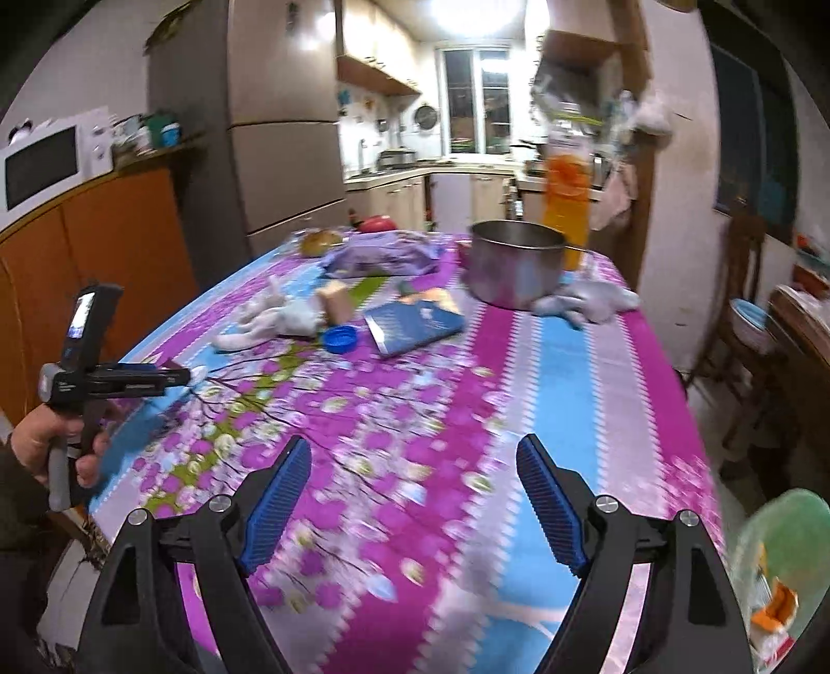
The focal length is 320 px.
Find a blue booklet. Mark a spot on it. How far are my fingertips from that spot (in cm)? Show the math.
Where the fingertips would meet: at (417, 441), depth ≈ 12.9 cm
Blue booklet: at (415, 322), depth ≈ 33.2 cm
Ahead = object depth − fingertip depth = 33.2 − 12.9 = 20.3 cm
Right of the fingertips ≈ 0.0 cm
Down from the fingertips ≈ -7.0 cm
Total distance = √(ahead² + right² + down²) = √(20.3² + 0.0² + (-7.0)²) = 21.5 cm
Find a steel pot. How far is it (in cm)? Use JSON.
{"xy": [514, 262], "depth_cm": 35.5}
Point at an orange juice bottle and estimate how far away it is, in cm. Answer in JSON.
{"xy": [568, 208], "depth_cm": 43.8}
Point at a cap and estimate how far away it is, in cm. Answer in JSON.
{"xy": [340, 340], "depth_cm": 35.1}
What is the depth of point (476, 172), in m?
2.584
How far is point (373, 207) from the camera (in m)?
1.660
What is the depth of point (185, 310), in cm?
48.1
